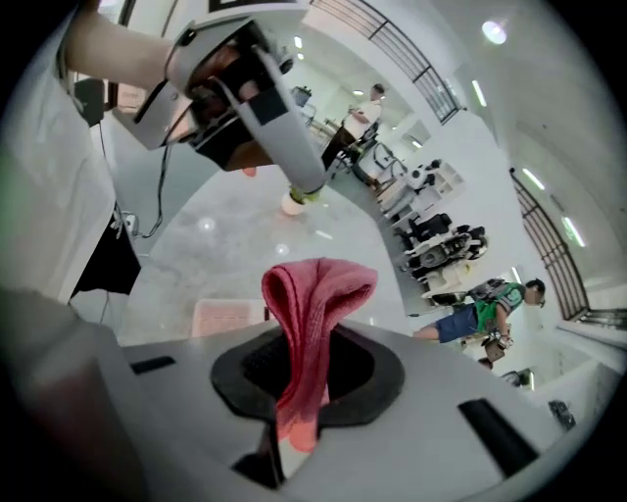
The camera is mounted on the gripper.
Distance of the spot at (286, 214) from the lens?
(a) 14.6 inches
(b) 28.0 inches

a

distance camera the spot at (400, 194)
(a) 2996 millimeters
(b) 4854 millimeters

a

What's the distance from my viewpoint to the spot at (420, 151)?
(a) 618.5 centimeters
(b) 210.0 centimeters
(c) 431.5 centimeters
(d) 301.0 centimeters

d

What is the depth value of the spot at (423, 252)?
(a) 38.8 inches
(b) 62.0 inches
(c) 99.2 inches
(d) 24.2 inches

c

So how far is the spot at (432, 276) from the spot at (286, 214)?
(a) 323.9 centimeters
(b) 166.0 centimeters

a

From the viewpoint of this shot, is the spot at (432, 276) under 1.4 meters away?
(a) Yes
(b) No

b

